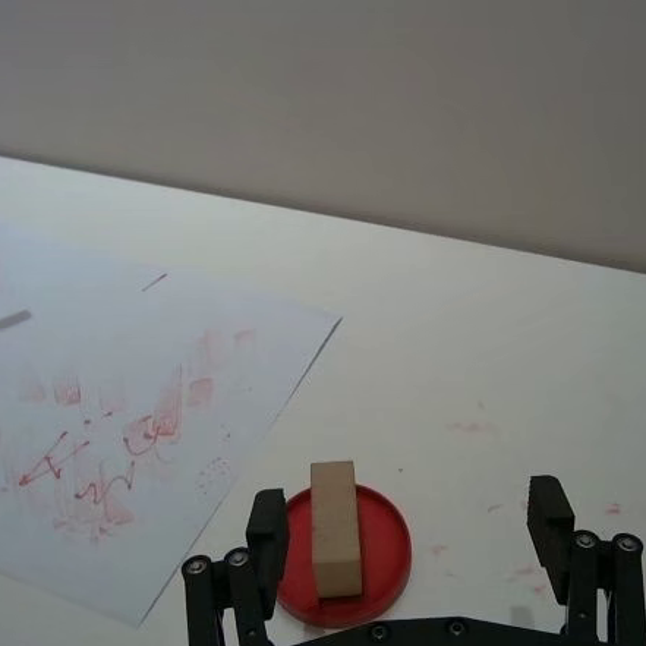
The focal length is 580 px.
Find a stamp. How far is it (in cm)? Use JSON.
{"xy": [336, 523], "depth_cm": 24.4}
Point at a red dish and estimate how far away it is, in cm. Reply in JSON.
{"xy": [381, 570], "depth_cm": 26.9}
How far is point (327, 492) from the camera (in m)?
0.253
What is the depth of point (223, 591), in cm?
14.4
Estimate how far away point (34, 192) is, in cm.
44.5
